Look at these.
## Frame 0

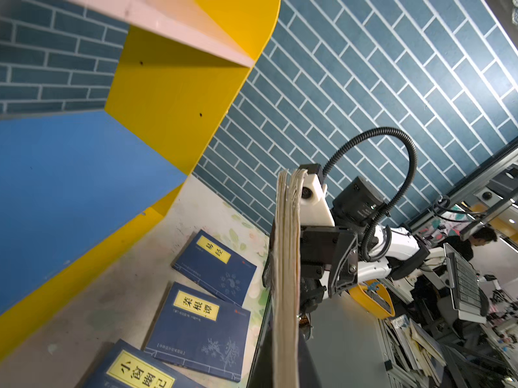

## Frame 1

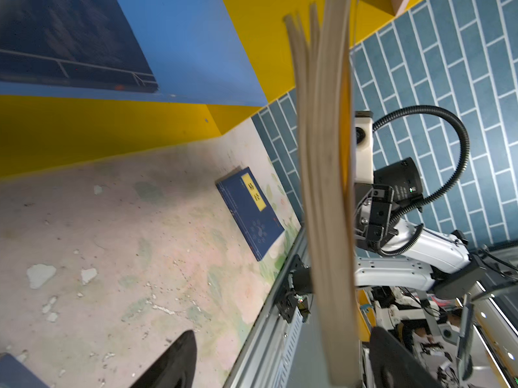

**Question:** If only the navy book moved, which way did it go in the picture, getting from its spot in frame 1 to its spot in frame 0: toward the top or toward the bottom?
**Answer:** toward the bottom

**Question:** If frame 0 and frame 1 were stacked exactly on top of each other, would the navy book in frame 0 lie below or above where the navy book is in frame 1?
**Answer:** below

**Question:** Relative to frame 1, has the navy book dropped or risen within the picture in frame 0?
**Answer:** dropped

